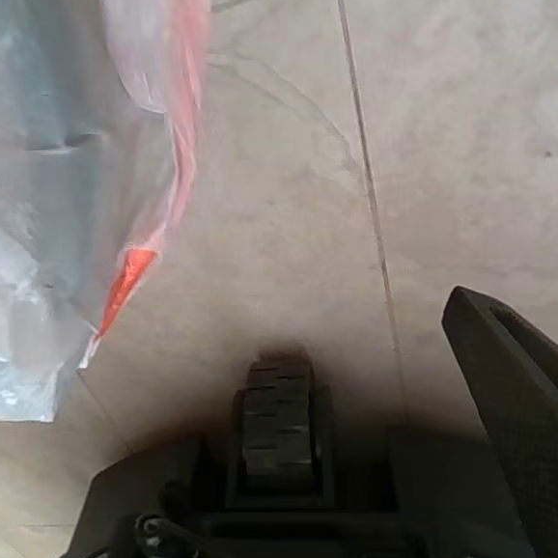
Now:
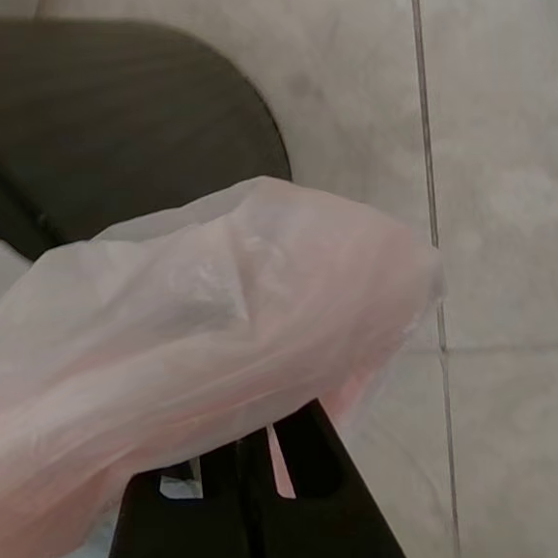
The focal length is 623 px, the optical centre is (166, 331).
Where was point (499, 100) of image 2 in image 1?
out of view
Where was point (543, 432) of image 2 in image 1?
[440, 40]
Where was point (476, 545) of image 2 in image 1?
[387, 186]
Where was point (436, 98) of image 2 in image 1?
out of view
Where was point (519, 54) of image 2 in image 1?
out of view
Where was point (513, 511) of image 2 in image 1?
[418, 139]
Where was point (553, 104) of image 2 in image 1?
out of view
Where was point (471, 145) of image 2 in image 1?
out of view
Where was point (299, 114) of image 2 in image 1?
out of view
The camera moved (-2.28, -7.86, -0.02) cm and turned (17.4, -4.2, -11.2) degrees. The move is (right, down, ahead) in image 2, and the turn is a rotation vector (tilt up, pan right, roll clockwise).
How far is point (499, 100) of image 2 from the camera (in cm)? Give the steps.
Match in image 1: out of view, so can't triangulate
Estimated depth ≈ 30.8 cm
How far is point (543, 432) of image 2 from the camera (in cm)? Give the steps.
Match in image 1: (440, 40)
Lens distortion: small
Corrected for the turn = (440, 40) rotated by (-17.4, 4.2, 11.2) degrees = (505, 299)
Shift in y = 299 − 432 = -133 px
Pixels from centre = 299 − 331 = -32 px
Depth = (focal length × move down − pixels from centre × move ahead) / shift = (623 × (-7.86) − (-32) × (-0.02)) / (-133) = (-4896.78 − 0.64) / (-133) = -4897.42 / (-133) = 36.8 cm
